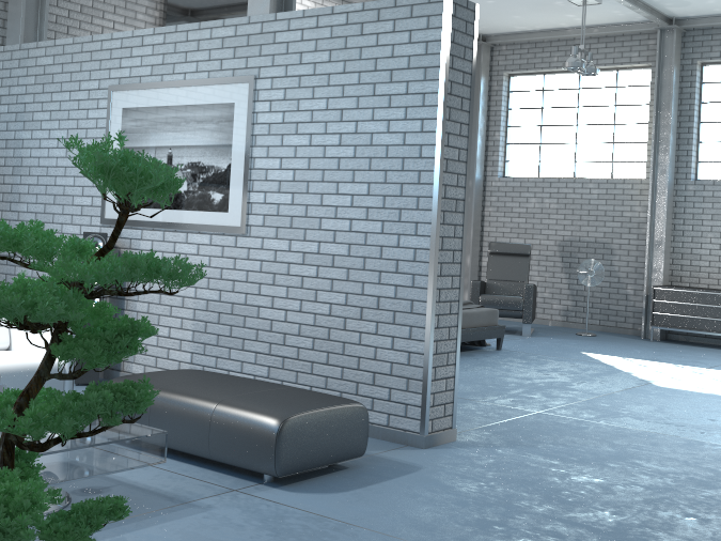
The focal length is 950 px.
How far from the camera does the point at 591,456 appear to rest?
5212mm

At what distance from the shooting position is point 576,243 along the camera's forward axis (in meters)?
12.5

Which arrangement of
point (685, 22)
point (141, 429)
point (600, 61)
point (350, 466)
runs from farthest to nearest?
point (600, 61) → point (685, 22) → point (350, 466) → point (141, 429)

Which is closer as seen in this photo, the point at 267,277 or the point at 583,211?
the point at 267,277

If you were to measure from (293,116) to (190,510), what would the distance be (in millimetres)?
2698

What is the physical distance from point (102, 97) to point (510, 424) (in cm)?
376

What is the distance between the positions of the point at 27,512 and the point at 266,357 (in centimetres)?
442

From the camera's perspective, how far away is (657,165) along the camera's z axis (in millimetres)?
11600

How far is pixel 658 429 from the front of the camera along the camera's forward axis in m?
6.04

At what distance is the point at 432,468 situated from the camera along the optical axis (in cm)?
479

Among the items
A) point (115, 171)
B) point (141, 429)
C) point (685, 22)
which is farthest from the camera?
point (685, 22)

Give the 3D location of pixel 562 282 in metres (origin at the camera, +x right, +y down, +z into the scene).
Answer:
(2.73, 0.17, 12.68)

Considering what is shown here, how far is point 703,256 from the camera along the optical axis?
11463mm

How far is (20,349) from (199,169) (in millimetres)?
1602

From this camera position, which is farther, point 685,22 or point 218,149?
point 685,22

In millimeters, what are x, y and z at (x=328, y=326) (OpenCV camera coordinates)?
(-187, 329, 5643)

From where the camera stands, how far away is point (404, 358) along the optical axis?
5296 millimetres

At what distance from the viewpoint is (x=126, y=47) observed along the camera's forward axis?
685cm

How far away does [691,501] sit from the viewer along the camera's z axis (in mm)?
4373

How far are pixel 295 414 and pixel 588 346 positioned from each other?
6741 millimetres

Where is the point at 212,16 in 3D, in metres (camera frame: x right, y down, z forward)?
(-1.49, -2.54, 9.48)

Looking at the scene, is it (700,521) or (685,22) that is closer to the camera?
(700,521)

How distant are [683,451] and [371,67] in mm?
2852
